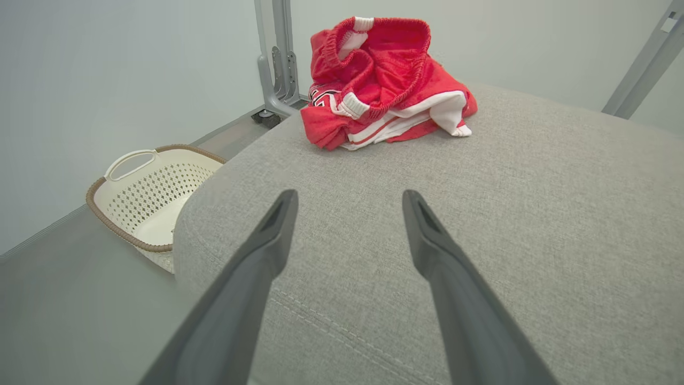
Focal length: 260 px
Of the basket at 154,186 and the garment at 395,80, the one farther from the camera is the basket.
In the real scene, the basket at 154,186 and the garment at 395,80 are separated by 63.7 cm, point to point.
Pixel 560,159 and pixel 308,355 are 30.9 cm apart.
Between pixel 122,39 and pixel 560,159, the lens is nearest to pixel 560,159.
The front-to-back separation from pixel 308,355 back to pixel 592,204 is 3.7 cm.
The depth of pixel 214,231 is 23.9 cm.
